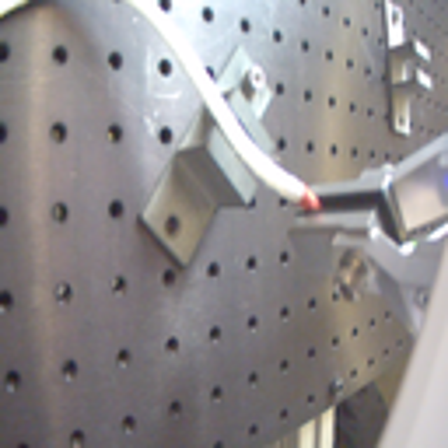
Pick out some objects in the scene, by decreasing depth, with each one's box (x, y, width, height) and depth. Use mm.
- gray metal bracket: [385, 0, 49, 136], 284 mm
- gray metal bracket: [140, 49, 133, 217], 168 mm

